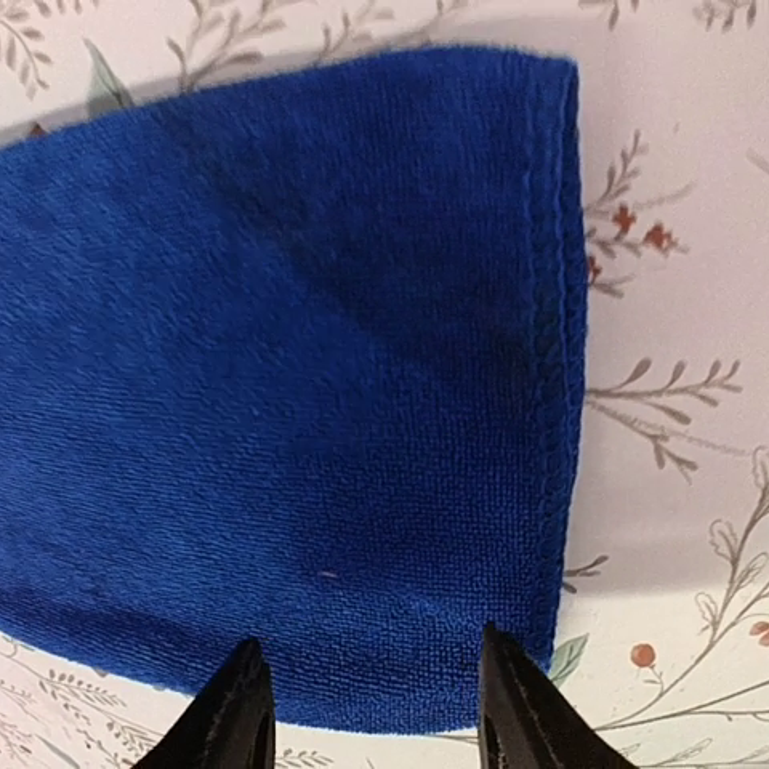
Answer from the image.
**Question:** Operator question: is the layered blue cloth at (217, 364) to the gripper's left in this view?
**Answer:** Yes.

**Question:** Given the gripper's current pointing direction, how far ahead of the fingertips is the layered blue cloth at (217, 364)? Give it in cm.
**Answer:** ~2.7 centimetres.

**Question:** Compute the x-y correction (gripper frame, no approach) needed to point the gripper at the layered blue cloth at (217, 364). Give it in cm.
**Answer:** Left 2.9 centimetres and up 4.8 centimetres.

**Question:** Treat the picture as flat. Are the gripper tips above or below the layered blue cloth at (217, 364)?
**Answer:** Below.

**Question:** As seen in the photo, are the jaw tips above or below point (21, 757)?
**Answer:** Above.

